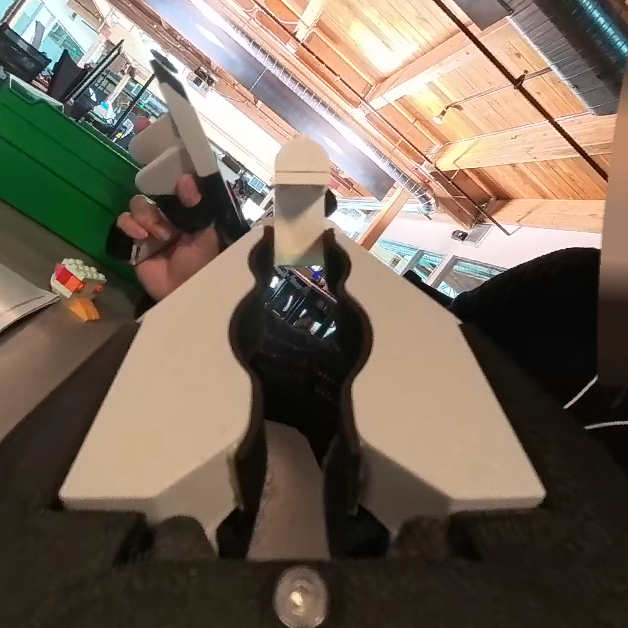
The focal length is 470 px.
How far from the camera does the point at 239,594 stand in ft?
0.173

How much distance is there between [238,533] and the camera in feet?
0.769

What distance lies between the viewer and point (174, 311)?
0.097m

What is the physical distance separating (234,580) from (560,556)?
1.56 inches

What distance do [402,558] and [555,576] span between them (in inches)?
0.71

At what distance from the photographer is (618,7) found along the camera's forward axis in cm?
217.3

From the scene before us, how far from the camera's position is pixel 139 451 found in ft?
0.233

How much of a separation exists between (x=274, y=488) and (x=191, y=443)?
25.1 cm

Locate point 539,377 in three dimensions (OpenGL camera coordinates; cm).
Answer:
(15.9, -4.3, -33.9)

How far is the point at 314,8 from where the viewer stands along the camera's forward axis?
4637 mm

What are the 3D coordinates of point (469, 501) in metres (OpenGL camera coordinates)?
(0.021, -0.025, -0.066)

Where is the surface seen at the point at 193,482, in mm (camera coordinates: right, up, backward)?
(-17, -23, -67)

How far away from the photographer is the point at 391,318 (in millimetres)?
98

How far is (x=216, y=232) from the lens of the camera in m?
0.365

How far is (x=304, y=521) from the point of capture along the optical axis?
0.296 metres
